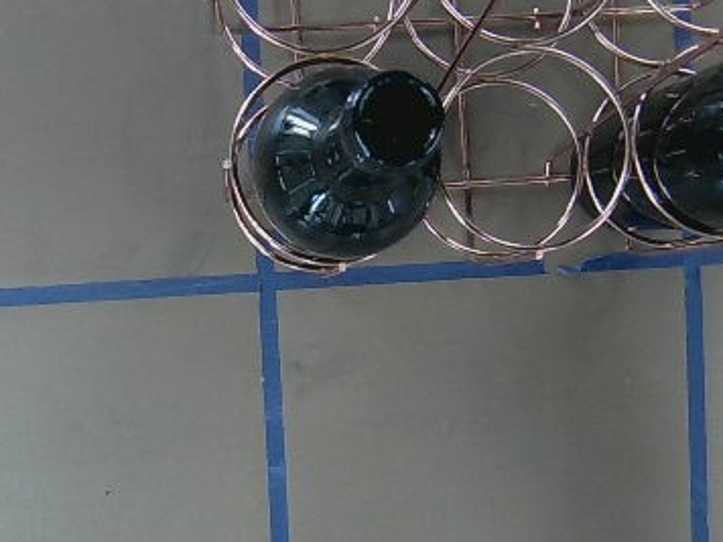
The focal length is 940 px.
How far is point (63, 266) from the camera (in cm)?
50.6
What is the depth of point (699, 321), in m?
0.53
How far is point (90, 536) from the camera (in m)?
0.52
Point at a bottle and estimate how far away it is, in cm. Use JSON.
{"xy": [348, 143], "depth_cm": 26.1}
